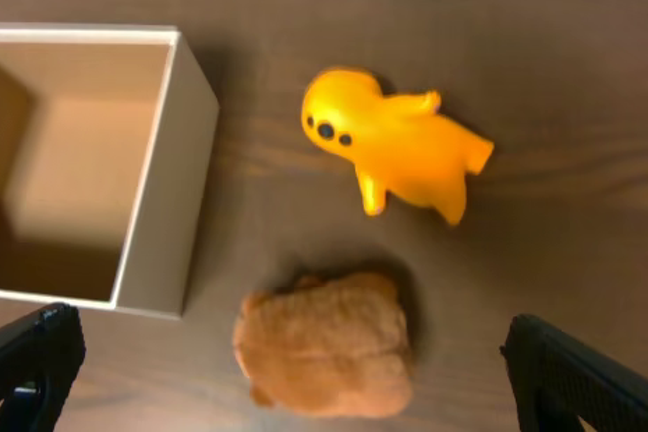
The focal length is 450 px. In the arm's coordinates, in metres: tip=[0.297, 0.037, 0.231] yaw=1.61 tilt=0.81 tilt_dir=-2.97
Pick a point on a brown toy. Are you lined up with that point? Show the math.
Brown toy: at (319, 339)
Spot straight below the gripper: (331, 351)
Offset right in the picture ≈ -0.006 m
Offset up in the picture ≈ 0.006 m
Picture right, in the arm's axes = (cos(yaw), sin(yaw)) = (cos(1.61), sin(1.61)) = (-0.039, 0.999)
Picture up, in the arm's axes = (-sin(yaw), cos(yaw)) = (-0.999, -0.039)
Move = offset right * picture right + offset up * picture up = -0.006 * (-0.039, 0.999) + 0.006 * (-0.999, -0.039) = (-0.006, -0.006) m
Goal = tip + move = (0.297, 0.037) + (-0.006, -0.006) = (0.291, 0.031) m
Length of the move = sqrt((-0.006)^2 + (-0.006)^2) = 0.008 m
Lined up (within 0.02 m)? 0.008 < 0.02, so yes
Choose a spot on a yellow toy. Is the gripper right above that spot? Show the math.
Yellow toy: at (413, 152)
Spot straight below the gripper: (331, 351)
Offset right in the picture ≈ 0.056 m
Offset up in the picture ≈ 0.123 m
Picture right, in the arm's axes = (cos(yaw), sin(yaw)) = (cos(1.61), sin(1.61)) = (-0.039, 0.999)
Picture up, in the arm's axes = (-sin(yaw), cos(yaw)) = (-0.999, -0.039)
Move = offset right * picture right + offset up * picture up = 0.056 * (-0.039, 0.999) + 0.123 * (-0.999, -0.039) = (-0.125, 0.051) m
Goal = tip + move = (0.297, 0.037) + (-0.125, 0.051) = (0.172, 0.088) m
Length of the move = sqrt((-0.125)^2 + 0.051^2) = 0.135 m
Lined up (within 0.02 m)? 0.135 >= 0.02, so no
